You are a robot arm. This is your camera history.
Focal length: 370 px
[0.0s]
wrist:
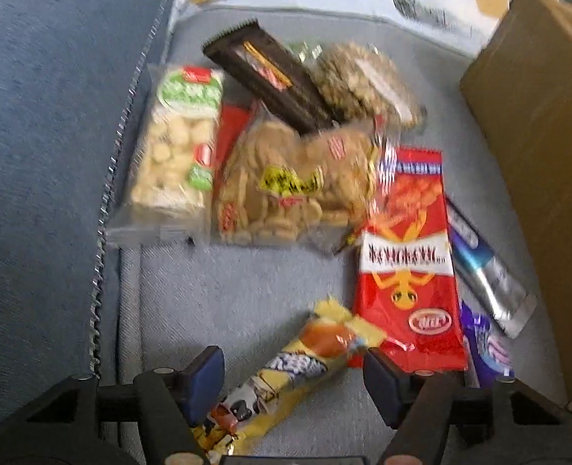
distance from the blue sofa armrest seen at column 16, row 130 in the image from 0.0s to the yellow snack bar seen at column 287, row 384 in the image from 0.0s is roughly 14.0 centimeters
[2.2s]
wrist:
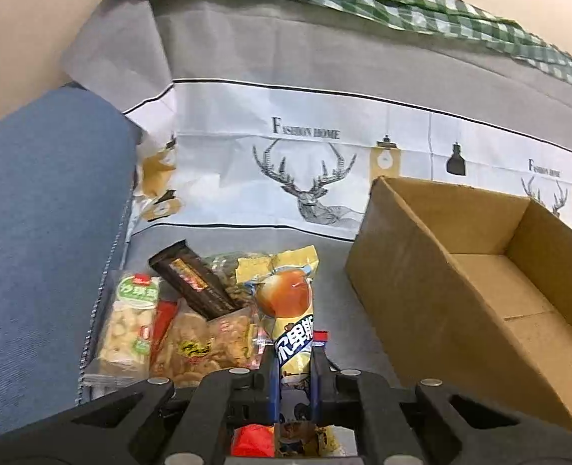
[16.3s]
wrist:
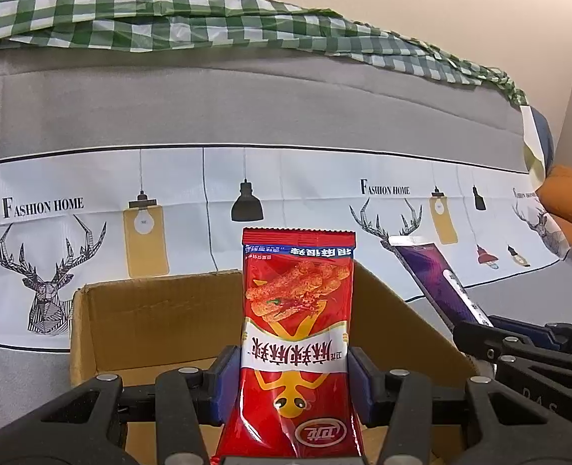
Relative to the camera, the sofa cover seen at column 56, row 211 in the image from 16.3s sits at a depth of 46.7 centimeters.
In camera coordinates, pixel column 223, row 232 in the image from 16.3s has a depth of 57.3 centimeters.
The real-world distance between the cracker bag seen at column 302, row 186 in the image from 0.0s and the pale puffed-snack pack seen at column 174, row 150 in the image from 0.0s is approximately 7.1 centimeters.
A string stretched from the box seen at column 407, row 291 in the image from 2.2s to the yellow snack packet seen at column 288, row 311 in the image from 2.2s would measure 20.8 centimeters.
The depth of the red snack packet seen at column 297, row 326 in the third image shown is 15.3 centimeters.
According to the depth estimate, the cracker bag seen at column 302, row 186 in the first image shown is 18.3 centimeters from the camera.
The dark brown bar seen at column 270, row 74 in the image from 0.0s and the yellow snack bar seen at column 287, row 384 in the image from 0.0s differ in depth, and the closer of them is the yellow snack bar.
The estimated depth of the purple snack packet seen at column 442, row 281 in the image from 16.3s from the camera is 22.9 centimeters.
